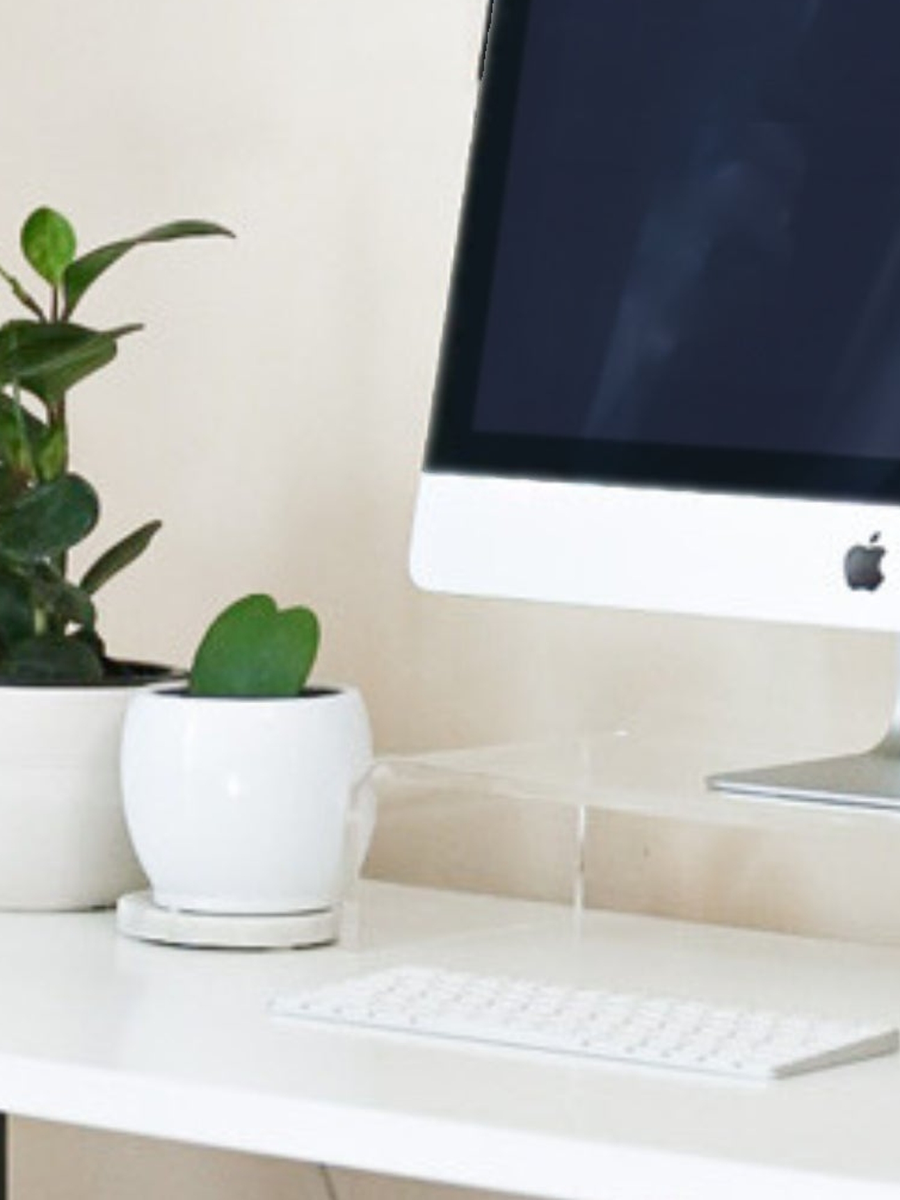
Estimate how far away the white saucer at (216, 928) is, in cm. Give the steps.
Edges: (115, 918), (340, 933)
Real span ~ 11.0 cm
Span in pixels = sqrt((340 - 115)**2 + (933 - 918)**2) = 225 px
Focal length ~ 6720 px
Depth = focal length * real span / span in pixels = 6720 * 11.0 / 225 = 328.5 cm
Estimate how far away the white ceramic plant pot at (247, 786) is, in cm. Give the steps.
Edges: (120, 802), (370, 802)
Real span ~ 12.1 cm
Span in pixels = 370 - 120 = 250 px
Depth = focal length * real span / span in pixels = 6720 * 12.1 / 250 = 325.2 cm
